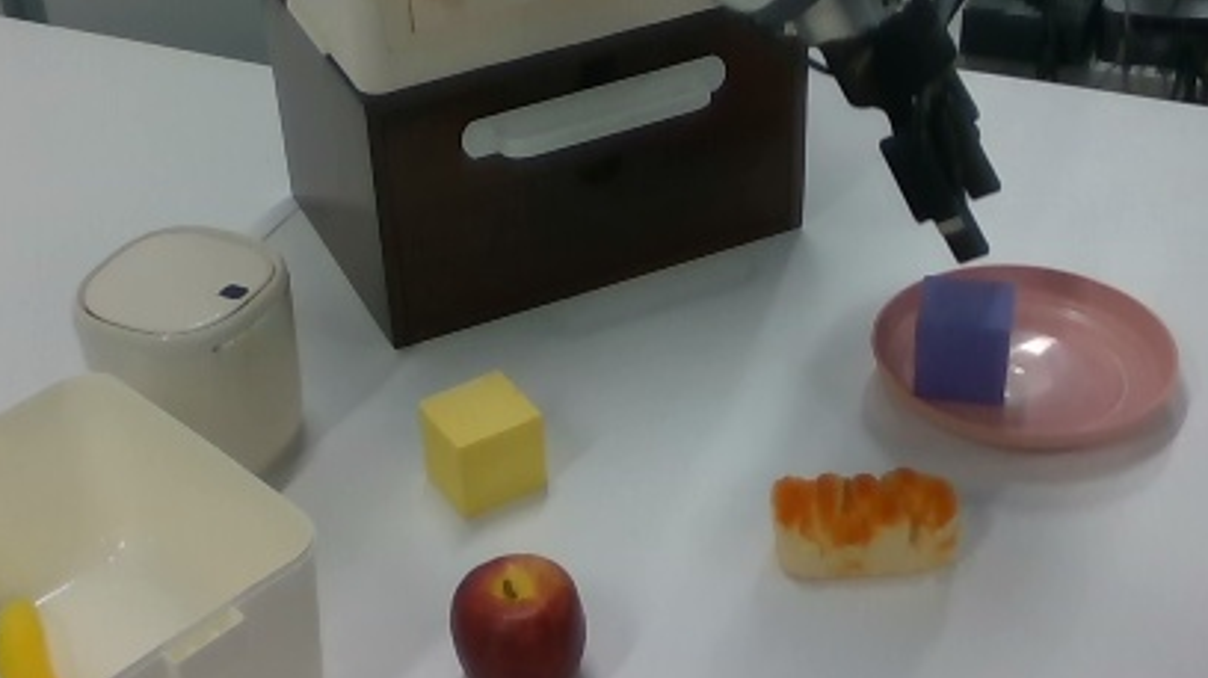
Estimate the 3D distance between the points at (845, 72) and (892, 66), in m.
0.031
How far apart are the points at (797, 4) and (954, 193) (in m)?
0.212
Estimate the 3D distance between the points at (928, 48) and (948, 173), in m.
0.079
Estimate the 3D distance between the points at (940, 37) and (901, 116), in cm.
5.5
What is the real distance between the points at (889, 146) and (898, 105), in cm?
3.3
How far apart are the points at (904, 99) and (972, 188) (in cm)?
13.4
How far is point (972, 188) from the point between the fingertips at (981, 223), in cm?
4.4
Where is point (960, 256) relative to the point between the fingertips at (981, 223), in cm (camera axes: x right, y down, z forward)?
-2.7, 2.1, -4.6
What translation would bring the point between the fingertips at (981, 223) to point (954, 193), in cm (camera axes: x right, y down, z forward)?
-3.5, -1.8, -6.2
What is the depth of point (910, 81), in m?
1.120
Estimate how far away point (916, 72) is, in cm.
111.9
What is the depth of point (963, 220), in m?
1.133
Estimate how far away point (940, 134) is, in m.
1.141
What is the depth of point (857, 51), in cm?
112.2
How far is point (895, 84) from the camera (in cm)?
112.3
